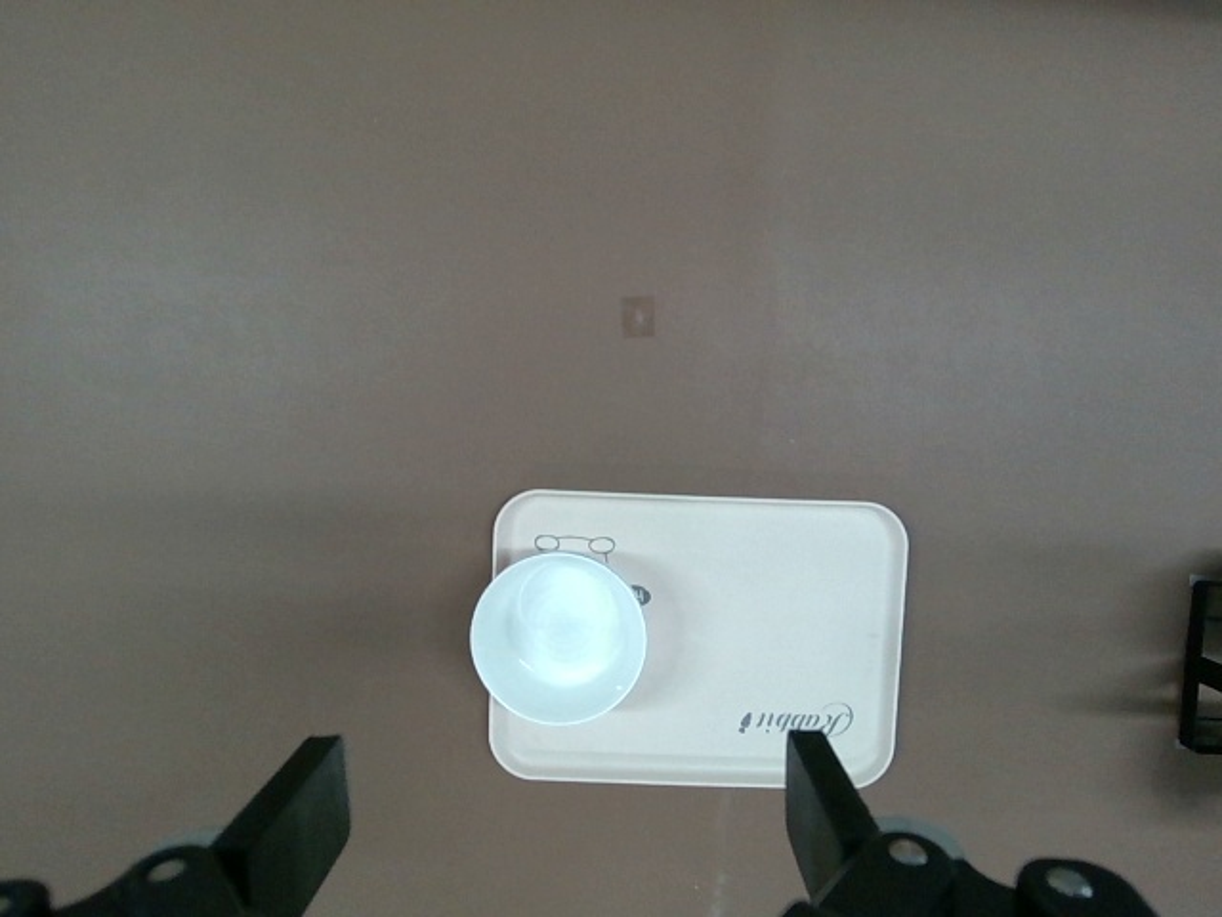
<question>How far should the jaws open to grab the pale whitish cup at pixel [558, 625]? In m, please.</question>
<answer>About 0.119m.</answer>
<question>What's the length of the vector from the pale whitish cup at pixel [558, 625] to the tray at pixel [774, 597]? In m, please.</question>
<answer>Estimated: 0.162m.</answer>
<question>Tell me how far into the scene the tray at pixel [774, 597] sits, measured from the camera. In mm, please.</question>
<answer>Approximately 555mm.</answer>
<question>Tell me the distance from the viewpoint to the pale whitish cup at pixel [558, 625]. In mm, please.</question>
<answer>Approximately 539mm.</answer>
